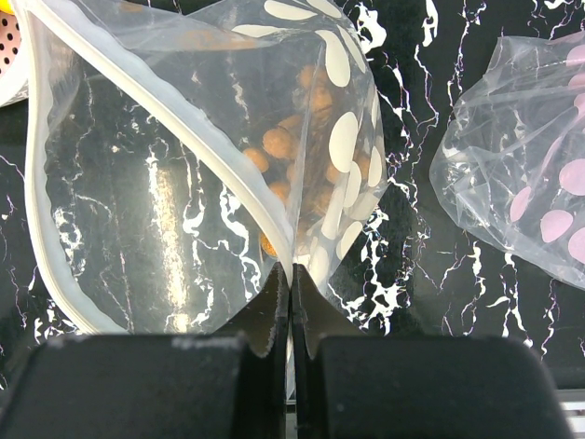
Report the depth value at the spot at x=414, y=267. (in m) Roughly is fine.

approx. 0.37 meters

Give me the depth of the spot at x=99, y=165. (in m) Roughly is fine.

approx. 0.35 meters

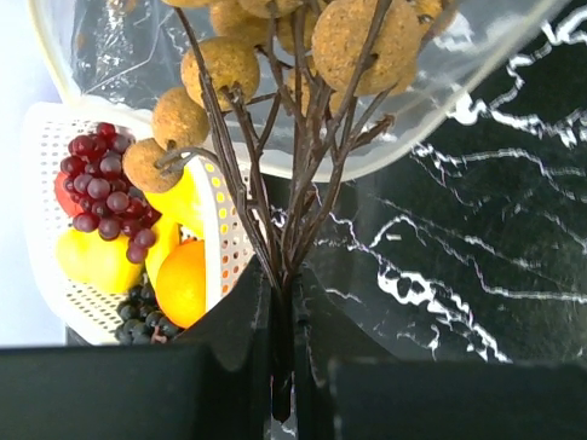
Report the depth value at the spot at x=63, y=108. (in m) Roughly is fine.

approx. 0.47 meters

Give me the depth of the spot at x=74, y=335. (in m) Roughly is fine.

approx. 0.76 meters

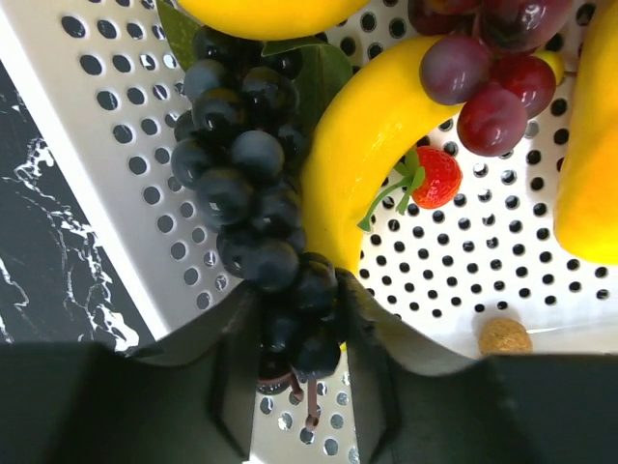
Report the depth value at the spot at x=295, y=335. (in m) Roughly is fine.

approx. 0.12 meters

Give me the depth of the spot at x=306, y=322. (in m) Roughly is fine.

approx. 0.12 meters

